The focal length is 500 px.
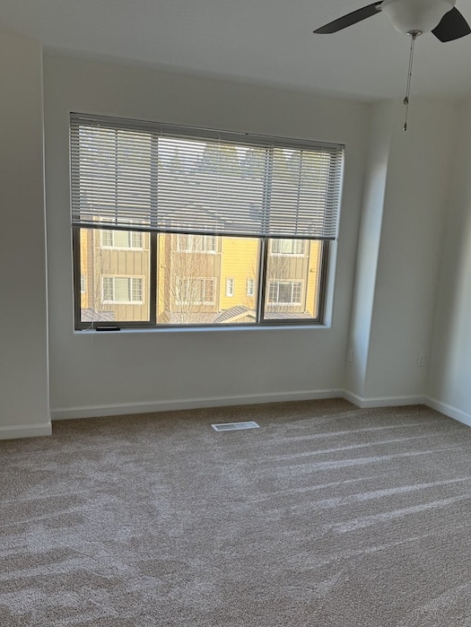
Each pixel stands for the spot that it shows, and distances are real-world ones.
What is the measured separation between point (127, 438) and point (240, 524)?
1272 millimetres

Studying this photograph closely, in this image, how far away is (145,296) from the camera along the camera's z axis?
3924mm

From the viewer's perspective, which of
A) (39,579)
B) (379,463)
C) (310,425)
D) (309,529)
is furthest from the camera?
(310,425)

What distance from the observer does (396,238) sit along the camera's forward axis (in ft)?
13.6

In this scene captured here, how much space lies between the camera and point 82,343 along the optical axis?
12.3ft

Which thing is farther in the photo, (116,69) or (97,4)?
(116,69)

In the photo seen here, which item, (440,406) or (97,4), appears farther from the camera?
(440,406)

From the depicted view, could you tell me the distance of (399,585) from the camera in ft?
6.82

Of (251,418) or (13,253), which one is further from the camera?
(251,418)

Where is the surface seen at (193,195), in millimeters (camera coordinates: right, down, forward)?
(-320, -900, 3872)

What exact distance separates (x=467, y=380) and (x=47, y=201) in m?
3.49

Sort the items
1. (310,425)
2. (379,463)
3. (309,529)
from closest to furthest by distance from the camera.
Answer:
(309,529) → (379,463) → (310,425)

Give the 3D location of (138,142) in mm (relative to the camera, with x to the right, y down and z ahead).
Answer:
(-698, -1235, 3693)

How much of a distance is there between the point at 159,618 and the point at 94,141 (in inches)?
118

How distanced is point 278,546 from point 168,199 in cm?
255

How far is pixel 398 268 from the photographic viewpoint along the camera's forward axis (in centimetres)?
419

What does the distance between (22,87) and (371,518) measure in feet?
10.5

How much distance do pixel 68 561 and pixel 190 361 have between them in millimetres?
2043

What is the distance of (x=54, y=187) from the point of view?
138 inches

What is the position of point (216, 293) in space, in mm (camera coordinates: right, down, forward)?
(-153, -159, 4123)

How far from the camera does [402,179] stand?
407 cm

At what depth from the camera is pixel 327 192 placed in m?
4.25

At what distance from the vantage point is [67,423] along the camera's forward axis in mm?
3698
